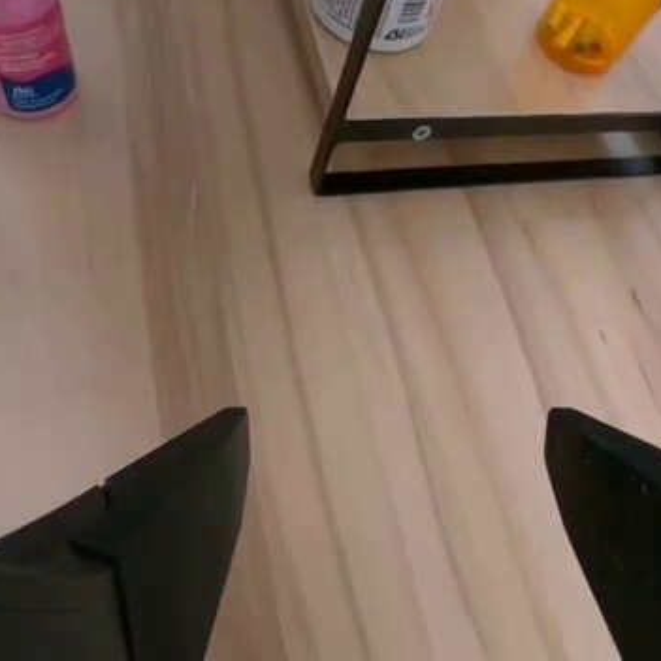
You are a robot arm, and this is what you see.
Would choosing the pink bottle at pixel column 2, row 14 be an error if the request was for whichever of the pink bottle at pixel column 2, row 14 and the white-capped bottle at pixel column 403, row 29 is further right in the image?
yes
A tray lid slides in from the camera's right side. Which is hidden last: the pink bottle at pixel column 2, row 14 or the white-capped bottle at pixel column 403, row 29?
the pink bottle
